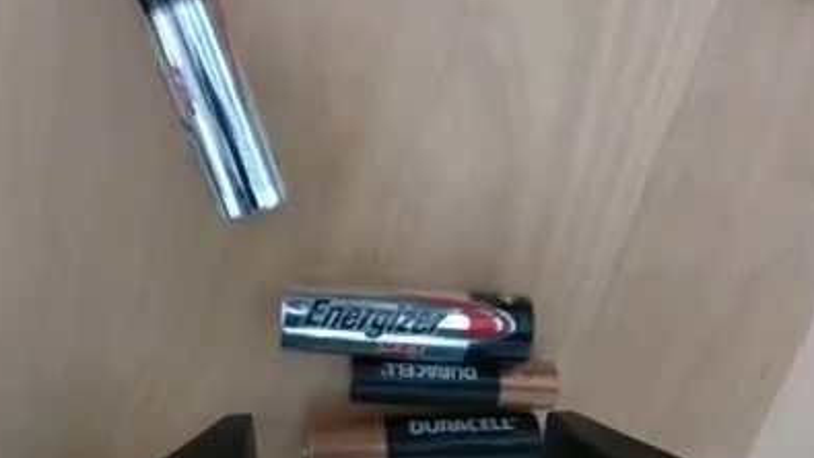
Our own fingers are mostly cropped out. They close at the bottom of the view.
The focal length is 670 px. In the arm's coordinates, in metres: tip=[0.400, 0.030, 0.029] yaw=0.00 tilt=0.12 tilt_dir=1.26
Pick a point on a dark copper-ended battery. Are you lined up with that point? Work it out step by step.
Dark copper-ended battery: pixel (425, 446)
Spot straight below the gripper: (386, 390)
Error right in the picture ≈ 0.008 m
Error up in the picture ≈ -0.011 m
Picture right, in the arm's axes = (cos(yaw), sin(yaw)) = (cos(0.00), sin(0.00)) = (1.000, 0.000)
Picture up, in the arm's axes = (-sin(yaw), cos(yaw)) = (0.000, 1.000)
Move = error right × picture right + error up × picture up = 0.008 × (1.000, 0.000) + (-0.011) × (0.000, 1.000) = (0.008, -0.011) m
New position = tip + move = (0.400, 0.030) + (0.008, -0.011) = (0.408, 0.019) m
Distance to move = √(0.008² + (-0.011)²) = 0.014 m
Lined up (within 0.02 m)? 0.014 < 0.02, so yes
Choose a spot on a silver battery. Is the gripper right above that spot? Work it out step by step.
Silver battery: pixel (407, 322)
Spot straight below the gripper: (386, 390)
Error right in the picture ≈ 0.003 m
Error up in the picture ≈ 0.015 m
Picture right, in the arm's axes = (cos(yaw), sin(yaw)) = (cos(0.00), sin(0.00)) = (1.000, 0.000)
Picture up, in the arm's axes = (-sin(yaw), cos(yaw)) = (0.000, 1.000)
Move = error right × picture right + error up × picture up = 0.003 × (1.000, 0.000) + 0.015 × (0.000, 1.000) = (0.003, 0.015) m
New position = tip + move = (0.400, 0.030) + (0.003, 0.015) = (0.403, 0.045) m
Distance to move = √(0.003² + 0.015²) = 0.015 m
Lined up (within 0.02 m)? 0.015 < 0.02, so yes
